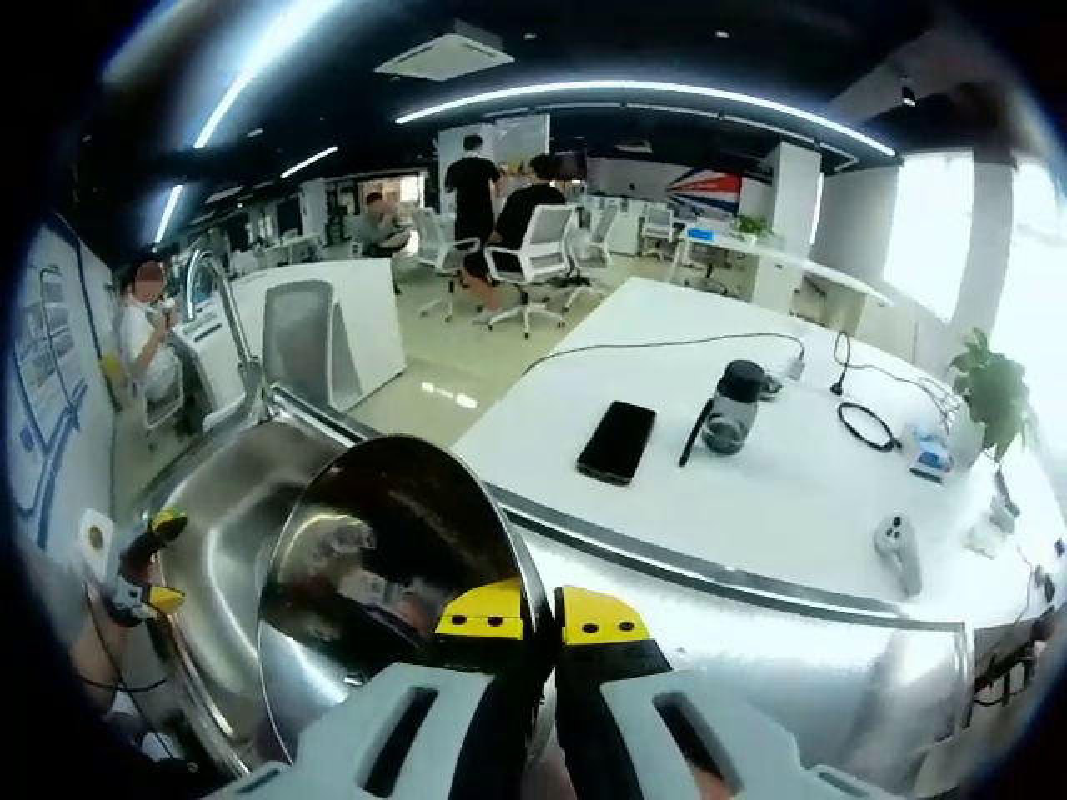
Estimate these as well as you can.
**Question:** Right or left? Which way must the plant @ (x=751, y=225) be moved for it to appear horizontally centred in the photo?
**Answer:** Left.

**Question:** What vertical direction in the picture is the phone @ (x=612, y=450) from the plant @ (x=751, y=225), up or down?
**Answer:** Down.

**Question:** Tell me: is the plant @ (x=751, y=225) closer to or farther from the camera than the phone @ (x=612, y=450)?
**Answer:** Farther.

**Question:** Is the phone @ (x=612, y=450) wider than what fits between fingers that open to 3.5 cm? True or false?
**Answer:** True.

